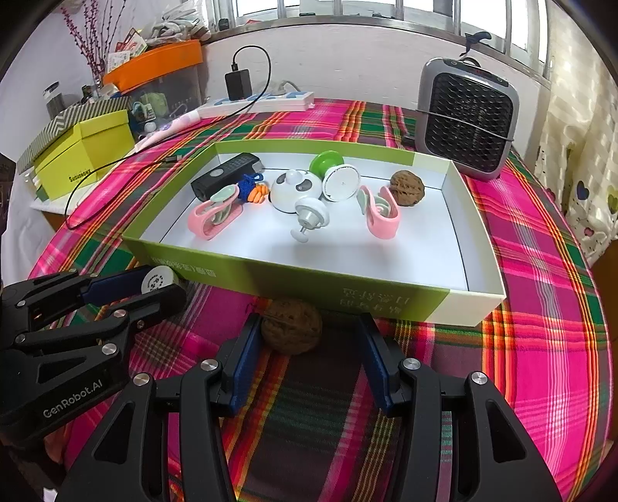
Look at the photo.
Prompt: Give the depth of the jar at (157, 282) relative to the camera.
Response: Close to 12.8 cm.

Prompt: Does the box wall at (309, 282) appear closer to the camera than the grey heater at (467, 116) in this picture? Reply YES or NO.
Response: YES

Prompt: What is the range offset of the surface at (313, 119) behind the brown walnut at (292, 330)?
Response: 23.0 cm more distance.

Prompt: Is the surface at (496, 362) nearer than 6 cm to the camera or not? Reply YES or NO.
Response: NO

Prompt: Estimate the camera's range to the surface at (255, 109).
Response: It's 38.7 cm away.

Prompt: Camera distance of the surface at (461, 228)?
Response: That's 15.4 cm.

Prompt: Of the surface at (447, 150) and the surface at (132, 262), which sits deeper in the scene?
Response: Farther: the surface at (447, 150)

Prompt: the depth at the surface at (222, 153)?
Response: The surface at (222, 153) sits about 22.6 cm away.

